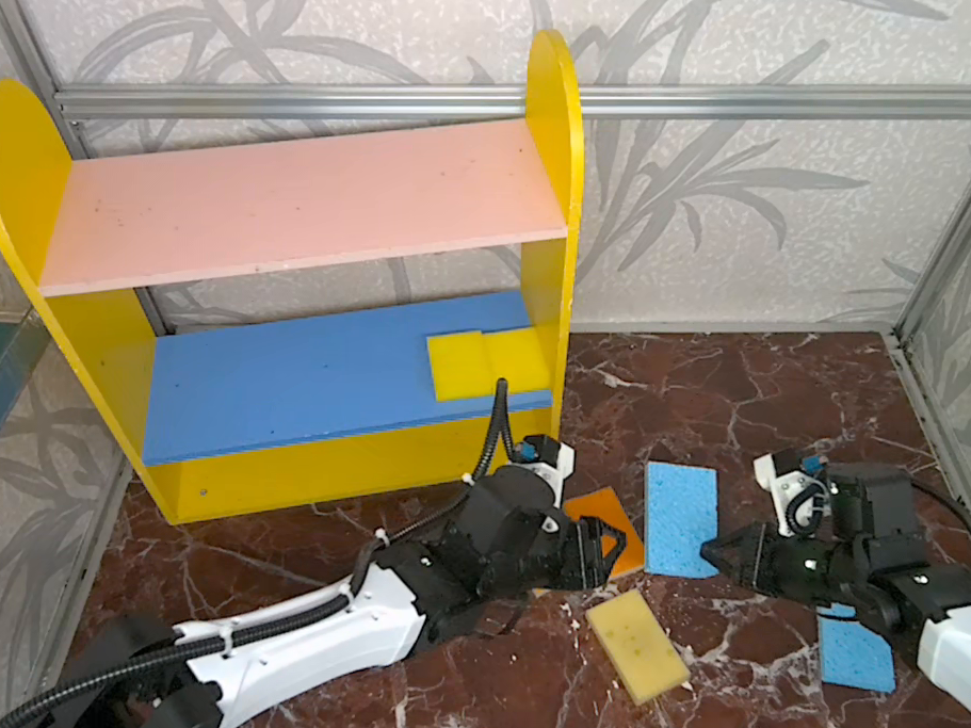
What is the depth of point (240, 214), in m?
0.78
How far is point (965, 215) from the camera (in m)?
1.09
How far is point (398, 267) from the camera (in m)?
1.19
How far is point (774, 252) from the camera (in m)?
1.19
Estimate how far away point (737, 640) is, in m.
0.92
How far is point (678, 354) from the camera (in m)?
1.22
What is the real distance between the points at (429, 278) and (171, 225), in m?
0.50
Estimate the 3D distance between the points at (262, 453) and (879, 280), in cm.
94.9
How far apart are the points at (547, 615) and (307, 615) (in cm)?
46.3
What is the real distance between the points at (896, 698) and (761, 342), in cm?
55.7
